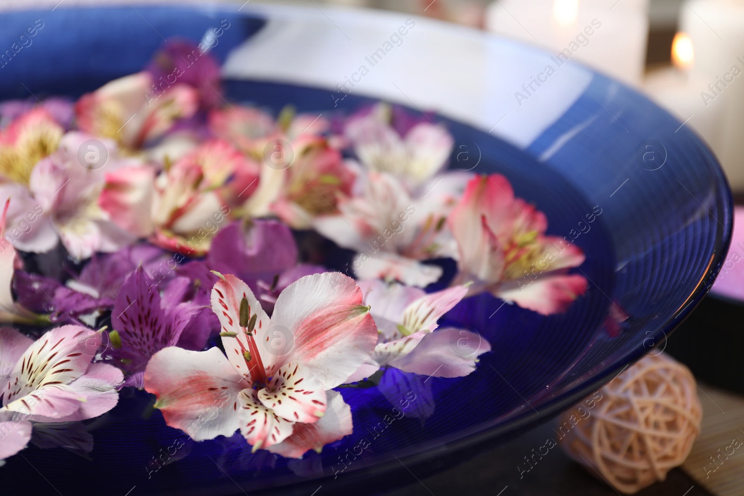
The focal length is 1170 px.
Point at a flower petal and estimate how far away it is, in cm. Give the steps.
Location: (325, 326)
Opposite edges: (304, 276), (348, 376)
Size in the image = √((348 - 304)² + (376 - 276)²) = 109 px
Actual size ≈ 2.8 cm
Distance from the camera = focal length × actual size / size in the image = 1170 × 2.8 / 109 = 30.1 cm
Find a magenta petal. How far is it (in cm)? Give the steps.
Location: (143, 322)
Opposite edges: (141, 267), (141, 371)
Size in the image = 371 - 267 = 104 px
Actual size ≈ 2.9 cm
Distance from the camera = focal length × actual size / size in the image = 1170 × 2.9 / 104 = 32.6 cm
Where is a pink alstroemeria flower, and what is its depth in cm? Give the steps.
Location: (269, 366)
Opposite edges: (164, 415), (370, 319)
Size in the image = √((370 - 164)² + (415 - 319)²) = 227 px
Actual size ≈ 5.9 cm
Distance from the camera = focal length × actual size / size in the image = 1170 × 5.9 / 227 = 30.4 cm
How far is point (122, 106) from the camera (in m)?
0.46
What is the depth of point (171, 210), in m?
0.38
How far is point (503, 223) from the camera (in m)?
0.37
